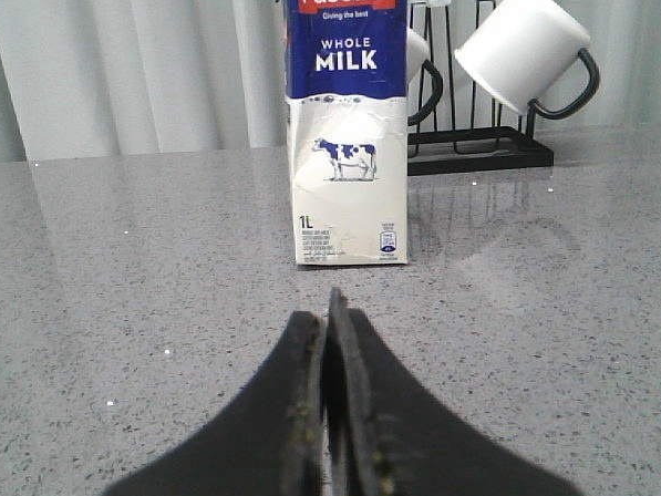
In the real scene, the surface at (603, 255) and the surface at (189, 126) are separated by 0.515 meters, point to point.
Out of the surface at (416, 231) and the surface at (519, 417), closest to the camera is the surface at (519, 417).
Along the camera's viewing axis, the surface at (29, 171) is 0.659 meters out.
